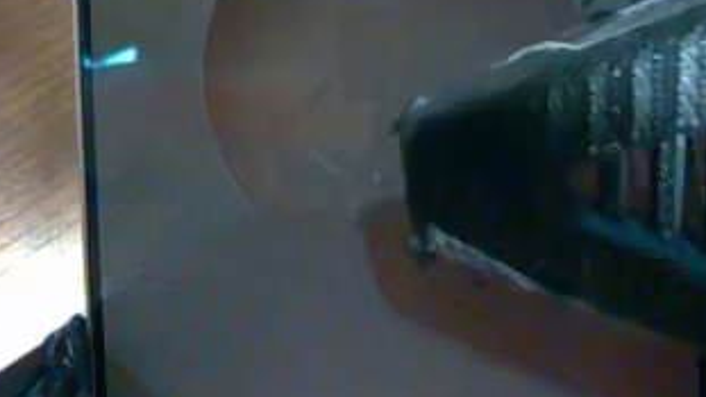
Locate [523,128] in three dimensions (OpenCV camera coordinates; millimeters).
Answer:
(16, -7, 67)

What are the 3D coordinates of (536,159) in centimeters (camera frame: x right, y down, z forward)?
(1.7, -0.4, 6.8)

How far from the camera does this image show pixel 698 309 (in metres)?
0.067

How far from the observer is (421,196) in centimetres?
7.7

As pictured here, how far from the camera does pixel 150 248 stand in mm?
93

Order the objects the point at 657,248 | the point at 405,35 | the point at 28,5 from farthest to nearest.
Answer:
the point at 28,5
the point at 405,35
the point at 657,248

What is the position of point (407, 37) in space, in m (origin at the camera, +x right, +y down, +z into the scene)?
(0.007, -0.019, 0.087)

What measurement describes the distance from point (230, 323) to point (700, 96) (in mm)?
61

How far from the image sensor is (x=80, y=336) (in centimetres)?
9.7

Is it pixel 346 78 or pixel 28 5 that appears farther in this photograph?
pixel 28 5

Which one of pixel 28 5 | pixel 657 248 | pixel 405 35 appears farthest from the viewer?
pixel 28 5

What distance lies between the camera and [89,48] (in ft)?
0.296

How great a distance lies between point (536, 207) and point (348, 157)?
0.027 metres

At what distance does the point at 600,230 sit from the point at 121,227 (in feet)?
0.187

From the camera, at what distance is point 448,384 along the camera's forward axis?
9.4 centimetres

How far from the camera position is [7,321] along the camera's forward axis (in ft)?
0.701

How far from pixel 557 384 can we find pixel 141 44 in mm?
66

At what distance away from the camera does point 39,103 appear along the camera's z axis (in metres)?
0.208

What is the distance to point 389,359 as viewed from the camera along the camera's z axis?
0.305 feet

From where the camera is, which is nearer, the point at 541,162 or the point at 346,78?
the point at 541,162

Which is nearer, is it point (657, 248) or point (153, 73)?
point (657, 248)
